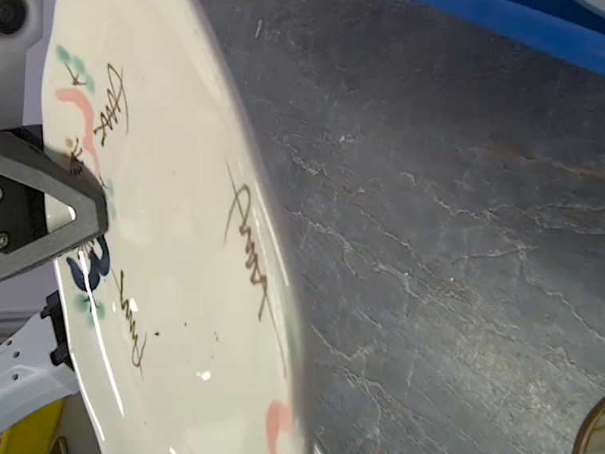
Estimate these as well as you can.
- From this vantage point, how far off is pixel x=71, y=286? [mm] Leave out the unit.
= 252
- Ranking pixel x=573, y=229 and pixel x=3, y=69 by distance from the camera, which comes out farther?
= pixel x=573, y=229
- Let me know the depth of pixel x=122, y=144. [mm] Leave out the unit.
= 196
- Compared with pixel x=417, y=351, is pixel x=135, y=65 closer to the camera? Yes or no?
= yes
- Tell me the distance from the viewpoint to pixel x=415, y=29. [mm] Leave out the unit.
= 383
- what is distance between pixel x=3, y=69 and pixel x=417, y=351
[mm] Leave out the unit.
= 296
